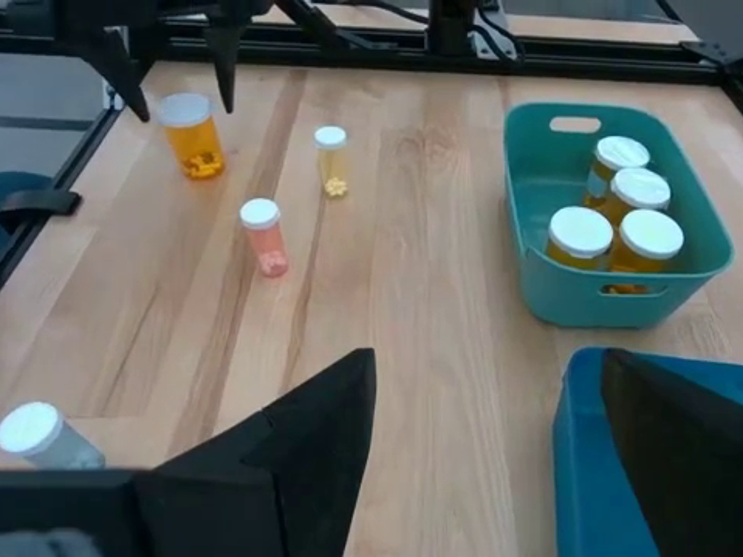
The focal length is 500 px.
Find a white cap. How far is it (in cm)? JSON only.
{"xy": [650, 232], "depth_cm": 36.2}
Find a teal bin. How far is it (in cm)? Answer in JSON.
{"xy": [548, 153], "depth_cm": 48.1}
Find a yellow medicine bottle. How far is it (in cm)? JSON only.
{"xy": [619, 152], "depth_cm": 42.3}
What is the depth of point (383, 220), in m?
0.45
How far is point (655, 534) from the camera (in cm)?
8.5
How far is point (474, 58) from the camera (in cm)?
62.1
